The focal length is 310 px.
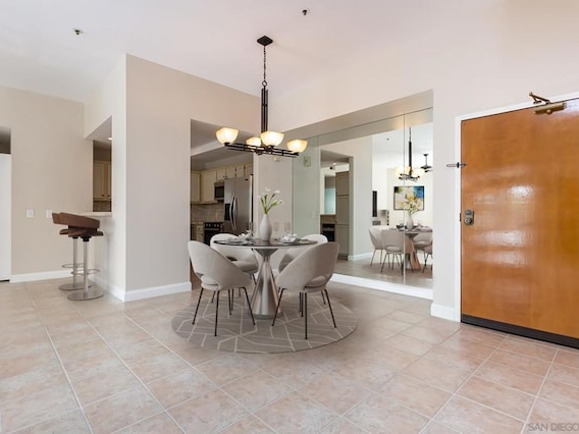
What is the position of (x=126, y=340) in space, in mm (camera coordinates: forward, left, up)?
(2670, 1427, -1085)

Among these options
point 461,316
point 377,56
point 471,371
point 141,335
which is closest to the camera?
point 471,371

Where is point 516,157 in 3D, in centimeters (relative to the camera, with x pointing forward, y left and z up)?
(297, -212, 56)

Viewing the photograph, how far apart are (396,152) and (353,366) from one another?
344 centimetres

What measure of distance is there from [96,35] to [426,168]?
4408 millimetres

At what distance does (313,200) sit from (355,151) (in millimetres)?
1190

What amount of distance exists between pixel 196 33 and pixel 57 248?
4403mm

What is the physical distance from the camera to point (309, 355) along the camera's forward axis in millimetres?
2461

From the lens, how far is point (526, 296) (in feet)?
9.53

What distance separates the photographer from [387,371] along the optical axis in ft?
7.27

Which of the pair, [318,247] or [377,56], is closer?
[318,247]

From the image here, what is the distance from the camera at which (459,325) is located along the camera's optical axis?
321 centimetres

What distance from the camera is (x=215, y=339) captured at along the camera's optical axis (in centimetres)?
270

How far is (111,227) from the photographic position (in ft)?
14.1

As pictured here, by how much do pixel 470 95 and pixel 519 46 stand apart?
52 cm

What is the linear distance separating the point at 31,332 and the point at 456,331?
402cm

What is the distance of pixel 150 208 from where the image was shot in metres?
4.10

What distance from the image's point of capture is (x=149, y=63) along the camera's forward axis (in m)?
4.07

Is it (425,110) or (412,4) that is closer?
(412,4)

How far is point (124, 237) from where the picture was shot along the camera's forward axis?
12.8 feet

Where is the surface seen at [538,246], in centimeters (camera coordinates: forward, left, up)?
(285, -223, -26)

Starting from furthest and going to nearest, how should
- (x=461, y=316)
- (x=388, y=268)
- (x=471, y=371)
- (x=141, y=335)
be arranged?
(x=388, y=268) → (x=461, y=316) → (x=141, y=335) → (x=471, y=371)

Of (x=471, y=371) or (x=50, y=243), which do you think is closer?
(x=471, y=371)
